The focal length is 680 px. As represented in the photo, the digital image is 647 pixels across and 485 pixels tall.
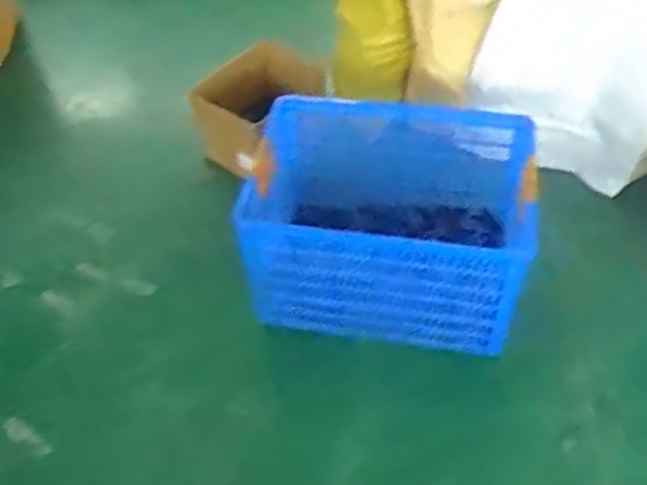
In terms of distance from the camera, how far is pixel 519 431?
1.57 metres

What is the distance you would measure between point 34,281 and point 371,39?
1231 mm

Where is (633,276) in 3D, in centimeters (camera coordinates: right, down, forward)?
(88.0, 9.6, 192.3)

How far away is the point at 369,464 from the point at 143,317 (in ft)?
2.53

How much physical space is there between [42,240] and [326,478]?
3.518ft

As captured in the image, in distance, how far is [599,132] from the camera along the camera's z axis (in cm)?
198.8

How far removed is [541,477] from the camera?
1507mm

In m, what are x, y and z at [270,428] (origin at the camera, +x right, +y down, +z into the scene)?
(-0.127, 0.446, 1.621)

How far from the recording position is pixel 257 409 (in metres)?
1.64

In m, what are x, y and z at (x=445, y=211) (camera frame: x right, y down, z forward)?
(0.358, -0.091, 1.986)

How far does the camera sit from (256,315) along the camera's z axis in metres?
1.76

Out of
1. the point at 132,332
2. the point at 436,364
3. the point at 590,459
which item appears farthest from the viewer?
the point at 132,332

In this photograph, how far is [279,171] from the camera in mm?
1919

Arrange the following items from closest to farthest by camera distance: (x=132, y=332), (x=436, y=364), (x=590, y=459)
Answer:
1. (x=590, y=459)
2. (x=436, y=364)
3. (x=132, y=332)

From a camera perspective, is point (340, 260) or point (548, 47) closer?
point (340, 260)

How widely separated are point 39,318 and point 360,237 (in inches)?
39.91

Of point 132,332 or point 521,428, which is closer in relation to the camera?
point 521,428

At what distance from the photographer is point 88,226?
2011 mm

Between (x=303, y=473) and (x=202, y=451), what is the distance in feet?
0.80

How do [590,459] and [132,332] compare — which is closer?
[590,459]

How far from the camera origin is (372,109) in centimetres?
184.0

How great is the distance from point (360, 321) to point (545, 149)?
33.53 inches

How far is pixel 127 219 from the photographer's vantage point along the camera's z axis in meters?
2.06
